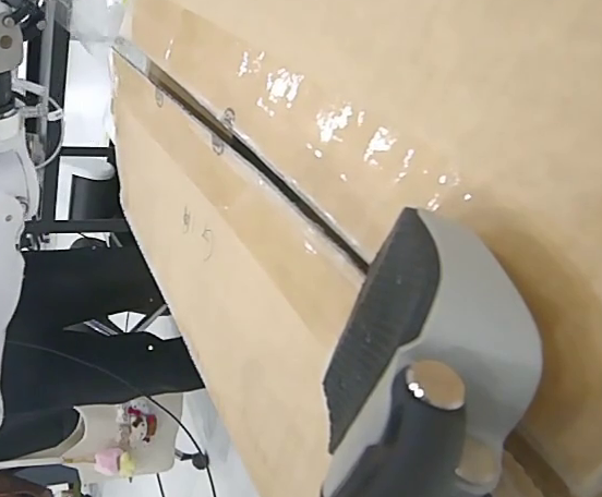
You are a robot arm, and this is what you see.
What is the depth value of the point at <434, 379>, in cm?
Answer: 8.1
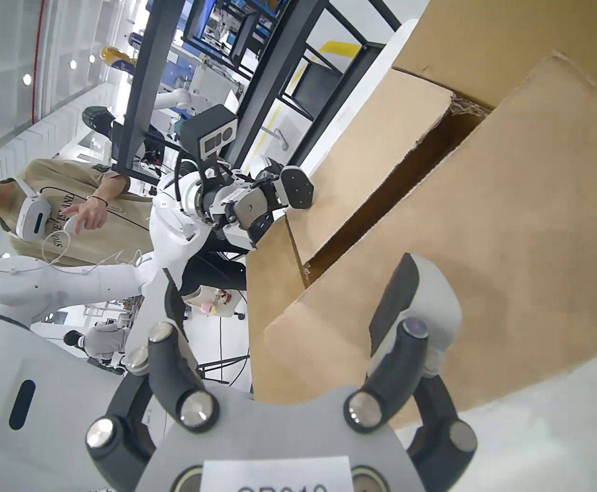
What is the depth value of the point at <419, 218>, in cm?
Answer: 13.2
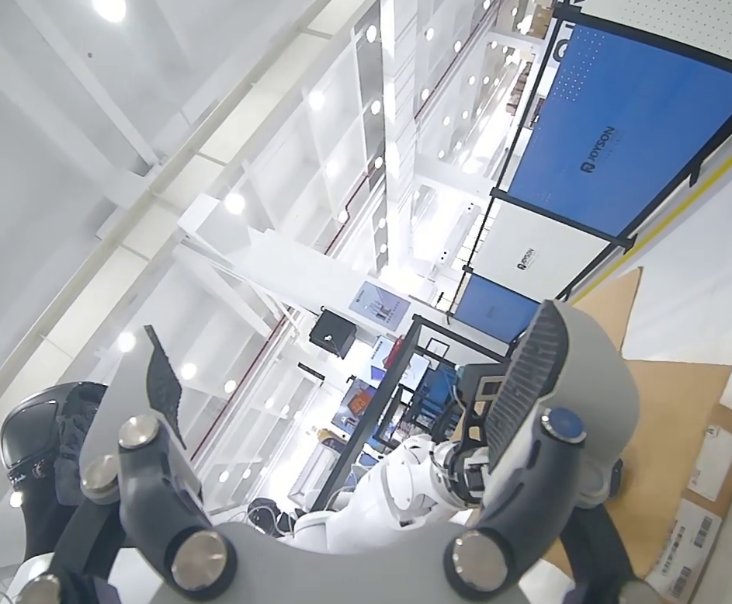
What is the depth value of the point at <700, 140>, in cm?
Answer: 204.0
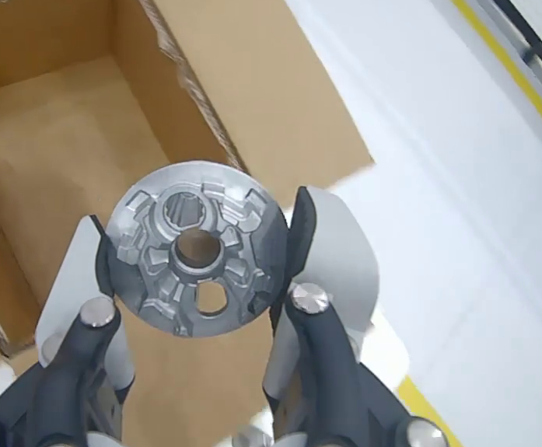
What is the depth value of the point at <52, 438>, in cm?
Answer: 6.2
